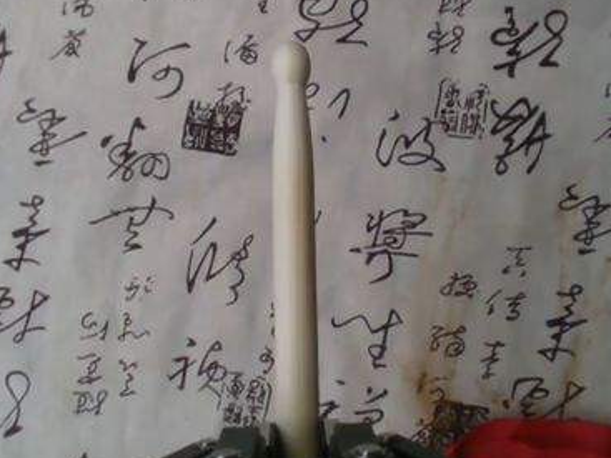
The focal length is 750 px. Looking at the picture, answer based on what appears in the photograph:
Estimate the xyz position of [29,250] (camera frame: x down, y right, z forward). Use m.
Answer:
(0.012, -0.157, 0.429)

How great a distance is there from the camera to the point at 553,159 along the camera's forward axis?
0.414 meters

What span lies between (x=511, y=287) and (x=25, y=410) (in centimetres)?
28.3

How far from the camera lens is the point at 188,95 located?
1.382 ft

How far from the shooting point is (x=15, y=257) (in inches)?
16.90

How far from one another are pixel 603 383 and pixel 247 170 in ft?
0.755

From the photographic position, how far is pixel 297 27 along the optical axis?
0.418m

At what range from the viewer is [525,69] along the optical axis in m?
0.414

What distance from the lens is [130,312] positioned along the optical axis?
42.7cm

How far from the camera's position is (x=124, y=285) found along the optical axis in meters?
0.427

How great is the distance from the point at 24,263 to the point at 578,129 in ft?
1.047

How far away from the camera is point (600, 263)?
41.5 cm

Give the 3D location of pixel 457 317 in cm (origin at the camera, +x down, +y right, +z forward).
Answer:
(4.9, 8.5, 41.9)

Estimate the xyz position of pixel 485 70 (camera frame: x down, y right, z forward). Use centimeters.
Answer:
(-8.7, 9.9, 41.5)

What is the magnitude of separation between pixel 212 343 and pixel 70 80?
168mm

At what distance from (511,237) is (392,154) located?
81mm

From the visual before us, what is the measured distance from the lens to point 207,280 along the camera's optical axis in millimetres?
424

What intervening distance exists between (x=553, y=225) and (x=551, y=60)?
0.297ft
